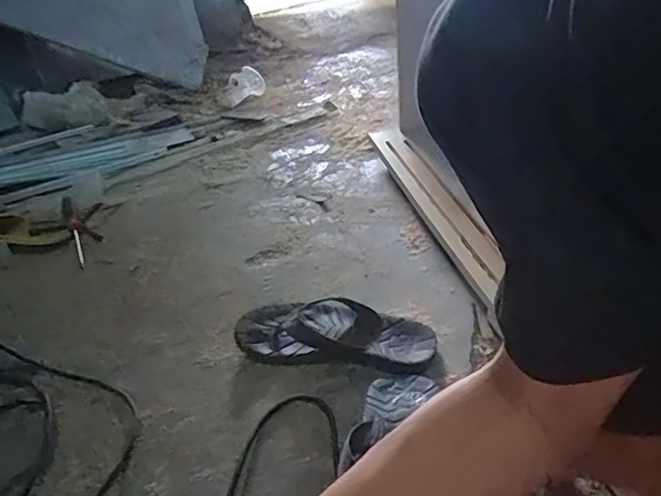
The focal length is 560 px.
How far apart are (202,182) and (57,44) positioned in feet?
2.997

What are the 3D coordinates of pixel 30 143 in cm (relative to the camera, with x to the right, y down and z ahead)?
(-77.6, -27.1, 145.0)

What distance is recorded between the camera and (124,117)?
158.7 cm

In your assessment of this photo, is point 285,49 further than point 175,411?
Yes

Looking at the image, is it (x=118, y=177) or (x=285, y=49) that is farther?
(x=285, y=49)

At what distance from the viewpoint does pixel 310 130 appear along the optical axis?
4.720 feet

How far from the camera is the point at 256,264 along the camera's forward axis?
0.949m

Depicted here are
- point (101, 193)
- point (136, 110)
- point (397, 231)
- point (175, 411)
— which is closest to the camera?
point (175, 411)

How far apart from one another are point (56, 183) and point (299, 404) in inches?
33.70

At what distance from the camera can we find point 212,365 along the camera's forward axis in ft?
2.486

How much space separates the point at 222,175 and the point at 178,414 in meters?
0.697

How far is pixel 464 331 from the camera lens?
2.501 feet

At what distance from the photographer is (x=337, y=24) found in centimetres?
238.9

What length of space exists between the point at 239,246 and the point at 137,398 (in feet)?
1.171

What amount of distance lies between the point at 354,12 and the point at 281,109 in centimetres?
107.3

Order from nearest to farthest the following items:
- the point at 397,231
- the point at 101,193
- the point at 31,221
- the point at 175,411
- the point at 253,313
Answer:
the point at 175,411 < the point at 253,313 < the point at 397,231 < the point at 31,221 < the point at 101,193

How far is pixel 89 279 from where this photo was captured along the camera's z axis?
979 millimetres

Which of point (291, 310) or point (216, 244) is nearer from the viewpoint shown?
point (291, 310)

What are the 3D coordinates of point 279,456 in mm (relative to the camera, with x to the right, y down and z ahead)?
(-57, 232, 625)

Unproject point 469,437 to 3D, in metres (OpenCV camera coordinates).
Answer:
(0.086, 0.117, 0.347)

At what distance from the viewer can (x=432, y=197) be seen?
104.5 centimetres

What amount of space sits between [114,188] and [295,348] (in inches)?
27.88

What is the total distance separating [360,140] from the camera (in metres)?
1.357
